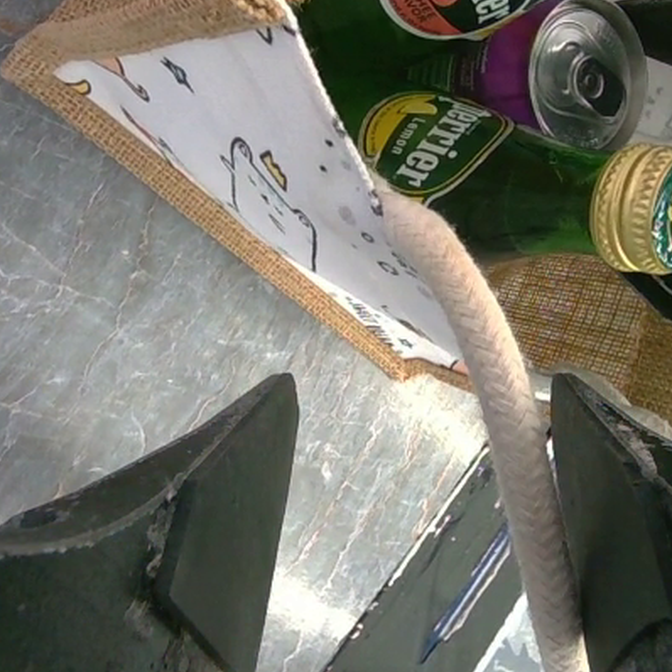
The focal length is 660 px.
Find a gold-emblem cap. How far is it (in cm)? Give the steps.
Position in the image: (654, 196)
Edge pixels: (644, 272), (662, 145)
Span in pixels = √((662 − 644)² + (272 − 145)²) = 128 px
True span ≈ 2.7 cm
Distance from the camera = focal length × true span / span in pixels = 660 × 2.7 / 128 = 13.9 cm
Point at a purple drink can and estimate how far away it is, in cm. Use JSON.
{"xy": [561, 70], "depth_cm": 21.1}
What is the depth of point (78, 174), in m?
0.230
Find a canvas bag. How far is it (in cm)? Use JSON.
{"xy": [272, 168], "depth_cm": 14.6}
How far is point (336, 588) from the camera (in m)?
0.345
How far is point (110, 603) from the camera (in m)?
0.060
